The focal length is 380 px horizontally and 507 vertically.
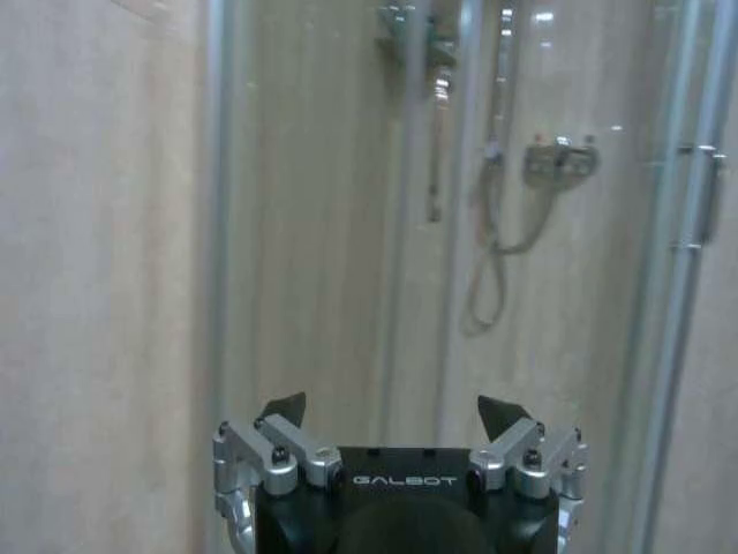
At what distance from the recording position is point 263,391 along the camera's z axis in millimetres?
723

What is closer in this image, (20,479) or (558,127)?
(20,479)

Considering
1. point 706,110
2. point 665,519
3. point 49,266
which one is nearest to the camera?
point 49,266

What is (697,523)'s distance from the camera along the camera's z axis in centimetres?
101.9

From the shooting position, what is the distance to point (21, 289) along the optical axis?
43.4 centimetres

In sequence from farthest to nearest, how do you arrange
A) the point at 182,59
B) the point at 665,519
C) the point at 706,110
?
1. the point at 665,519
2. the point at 706,110
3. the point at 182,59

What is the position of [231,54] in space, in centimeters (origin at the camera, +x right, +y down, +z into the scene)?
(-23.2, -27.8, 62.8)

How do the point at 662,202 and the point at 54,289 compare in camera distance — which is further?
the point at 662,202

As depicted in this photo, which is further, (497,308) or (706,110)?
(497,308)

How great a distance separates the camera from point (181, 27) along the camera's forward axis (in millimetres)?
550

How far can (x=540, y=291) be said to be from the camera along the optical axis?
1.162 m

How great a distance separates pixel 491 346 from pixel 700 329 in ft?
1.746

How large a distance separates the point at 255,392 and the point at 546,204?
0.910 m

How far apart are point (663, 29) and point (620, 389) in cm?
72.2

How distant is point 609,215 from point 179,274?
1083 mm

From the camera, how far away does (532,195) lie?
1.150 meters

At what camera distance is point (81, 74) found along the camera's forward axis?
456 mm

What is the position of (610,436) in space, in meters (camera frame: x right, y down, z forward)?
(0.694, 0.342, 1.099)

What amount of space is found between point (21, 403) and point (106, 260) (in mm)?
152

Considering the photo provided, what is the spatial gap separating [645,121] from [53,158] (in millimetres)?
1250

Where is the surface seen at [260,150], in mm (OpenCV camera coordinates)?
(-198, -171, 672)

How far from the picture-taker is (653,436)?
40.83 inches

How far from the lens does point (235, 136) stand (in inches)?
25.76
